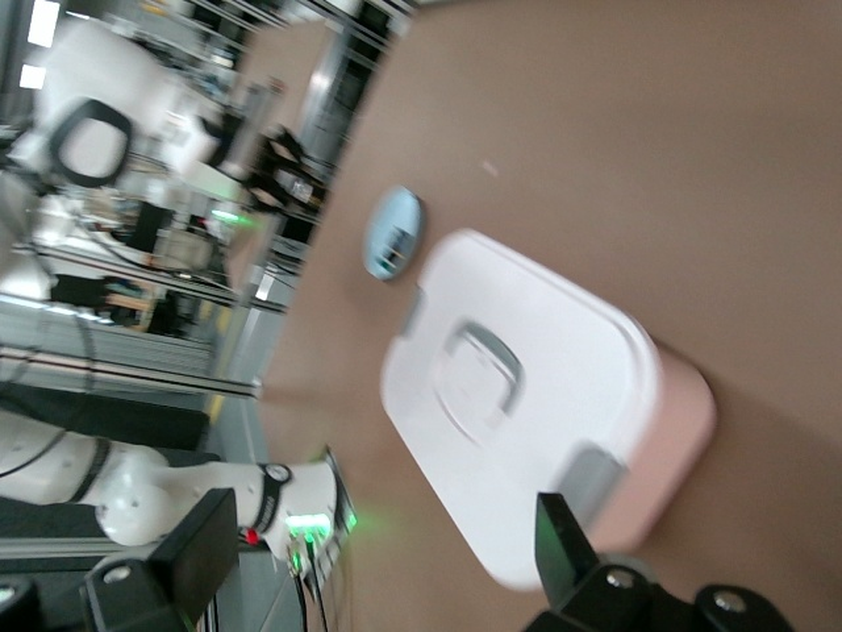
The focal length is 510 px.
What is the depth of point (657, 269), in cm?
52.1
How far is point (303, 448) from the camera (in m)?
1.160
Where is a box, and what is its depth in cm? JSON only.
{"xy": [526, 395], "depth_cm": 42.5}
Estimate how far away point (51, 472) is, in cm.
74.1
